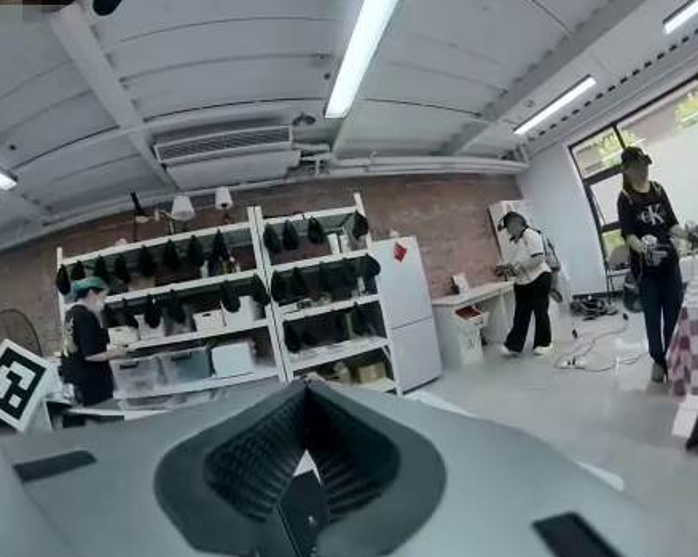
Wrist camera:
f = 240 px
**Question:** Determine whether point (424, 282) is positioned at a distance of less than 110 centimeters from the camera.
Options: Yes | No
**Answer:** No

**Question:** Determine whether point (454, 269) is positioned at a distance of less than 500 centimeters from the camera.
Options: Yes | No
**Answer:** Yes

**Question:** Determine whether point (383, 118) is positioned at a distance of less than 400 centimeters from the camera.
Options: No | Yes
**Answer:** Yes

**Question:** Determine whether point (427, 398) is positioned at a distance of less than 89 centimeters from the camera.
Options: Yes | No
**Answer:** Yes

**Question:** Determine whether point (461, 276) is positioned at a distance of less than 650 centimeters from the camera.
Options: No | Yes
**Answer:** Yes

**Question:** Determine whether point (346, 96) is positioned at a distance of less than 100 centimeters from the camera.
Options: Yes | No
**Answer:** No

